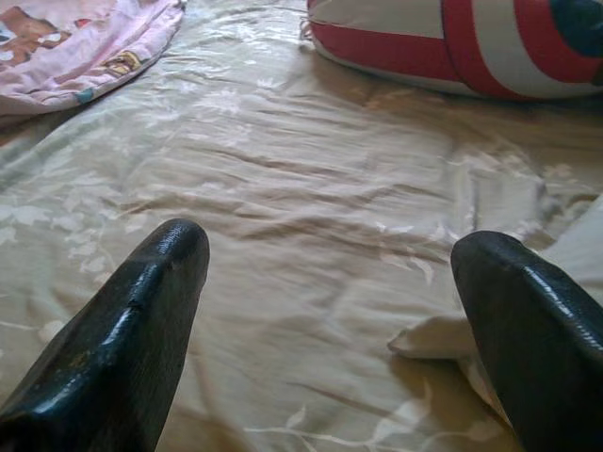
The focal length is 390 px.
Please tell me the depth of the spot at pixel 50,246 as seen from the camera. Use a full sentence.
The distance from the camera to the spot at pixel 50,246 comes out to 35.3 cm.
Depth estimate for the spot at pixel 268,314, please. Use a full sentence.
From the look of it, the spot at pixel 268,314 is 31.9 cm from the camera.
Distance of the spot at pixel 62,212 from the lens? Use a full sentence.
Looking through the camera, the spot at pixel 62,212 is about 38.5 cm away.
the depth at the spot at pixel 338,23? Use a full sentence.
The picture puts the spot at pixel 338,23 at a depth of 60.5 cm.
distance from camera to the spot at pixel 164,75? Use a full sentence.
The estimated depth of the spot at pixel 164,75 from the camera is 61.2 cm.
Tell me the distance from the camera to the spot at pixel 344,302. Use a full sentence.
The depth of the spot at pixel 344,302 is 33.5 cm.
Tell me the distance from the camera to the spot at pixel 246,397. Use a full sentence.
The range from the camera to the spot at pixel 246,397 is 27.0 cm.
